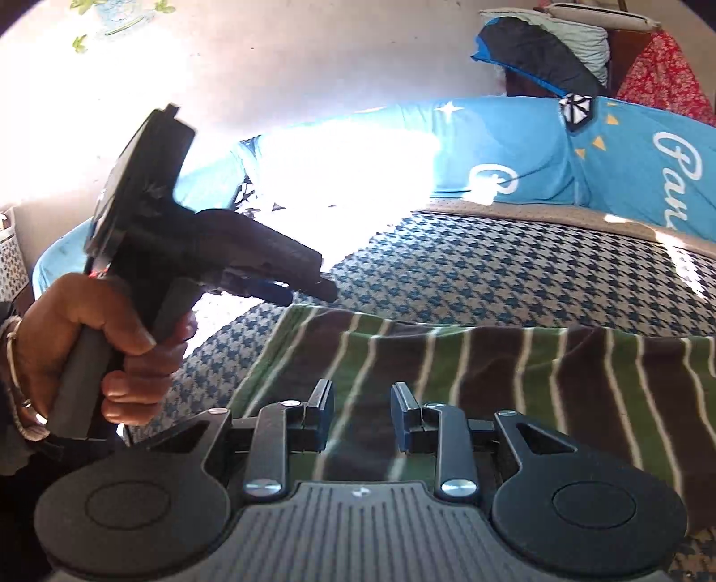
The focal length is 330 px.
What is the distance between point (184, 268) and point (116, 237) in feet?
0.139

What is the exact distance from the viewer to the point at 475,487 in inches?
2.20

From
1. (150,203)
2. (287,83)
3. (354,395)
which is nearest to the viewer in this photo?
(150,203)

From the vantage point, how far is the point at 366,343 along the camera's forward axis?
0.300m

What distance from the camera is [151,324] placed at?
15.4 centimetres

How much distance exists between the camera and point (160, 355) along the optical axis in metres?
0.156

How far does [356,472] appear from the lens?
0.196 m

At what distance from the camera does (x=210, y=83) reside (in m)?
0.725

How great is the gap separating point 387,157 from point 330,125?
154 millimetres

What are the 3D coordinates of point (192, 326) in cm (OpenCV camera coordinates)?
(-9.7, 0.9, 17.6)

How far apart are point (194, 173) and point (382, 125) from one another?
0.423m

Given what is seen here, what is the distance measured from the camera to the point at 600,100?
0.313 m

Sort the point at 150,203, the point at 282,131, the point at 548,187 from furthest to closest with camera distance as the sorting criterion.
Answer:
the point at 282,131 → the point at 548,187 → the point at 150,203

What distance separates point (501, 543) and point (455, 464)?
24 millimetres

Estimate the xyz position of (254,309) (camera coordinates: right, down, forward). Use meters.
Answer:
(-0.129, -0.002, 0.396)

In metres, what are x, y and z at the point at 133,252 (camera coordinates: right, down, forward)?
(-0.118, -0.030, 0.143)

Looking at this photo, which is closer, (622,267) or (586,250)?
(622,267)

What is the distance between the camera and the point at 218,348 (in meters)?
0.344

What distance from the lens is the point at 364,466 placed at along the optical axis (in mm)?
199

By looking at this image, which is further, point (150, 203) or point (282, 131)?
point (282, 131)

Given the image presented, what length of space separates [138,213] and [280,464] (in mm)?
143

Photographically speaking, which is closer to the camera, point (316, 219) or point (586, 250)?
point (586, 250)

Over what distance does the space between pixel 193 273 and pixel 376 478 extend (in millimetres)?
162
